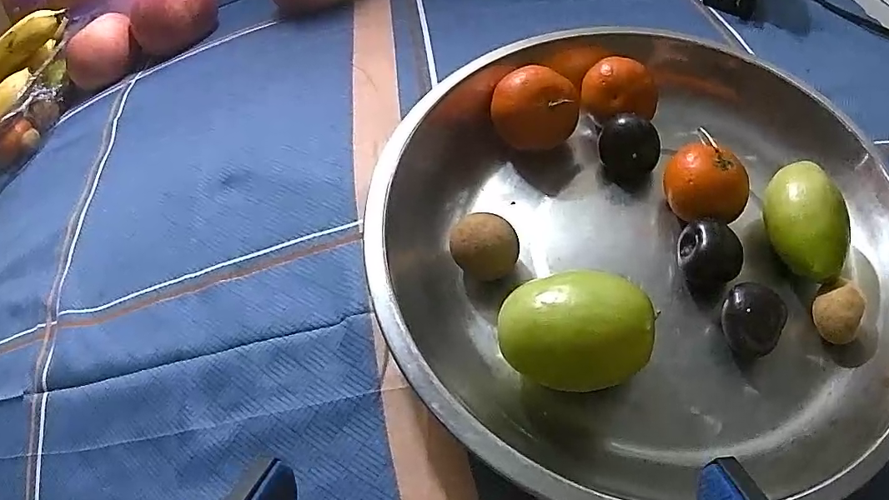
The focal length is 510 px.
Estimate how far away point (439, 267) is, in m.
0.195
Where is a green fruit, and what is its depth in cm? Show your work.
Location: (576, 331)
Endpoints: (498, 330), (654, 330)
Size in pixels = 654 - 498 = 156 px
Actual size ~ 4.9 cm
Depth = focal length * actual size / size in pixels = 510 * 4.9 / 156 = 16.0 cm
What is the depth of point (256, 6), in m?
0.336
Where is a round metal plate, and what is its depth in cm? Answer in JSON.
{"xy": [812, 417], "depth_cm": 16.1}
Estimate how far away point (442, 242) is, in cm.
20.2
